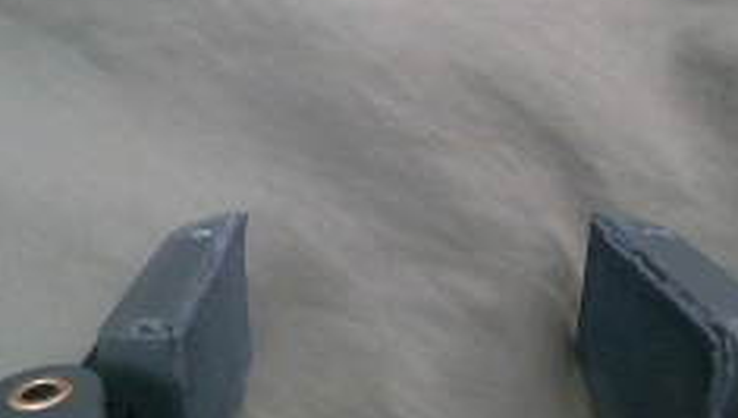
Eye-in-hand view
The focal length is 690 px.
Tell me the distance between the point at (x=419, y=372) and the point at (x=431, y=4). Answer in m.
Approximately 0.077 metres.
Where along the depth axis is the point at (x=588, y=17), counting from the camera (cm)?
Approximately 14.5 centimetres.
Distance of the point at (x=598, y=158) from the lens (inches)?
Approximately 5.0 inches.
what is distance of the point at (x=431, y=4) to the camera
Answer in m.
Approximately 0.145 metres.
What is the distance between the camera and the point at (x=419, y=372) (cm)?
Approximately 11.5 centimetres.
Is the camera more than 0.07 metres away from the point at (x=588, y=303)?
Yes.
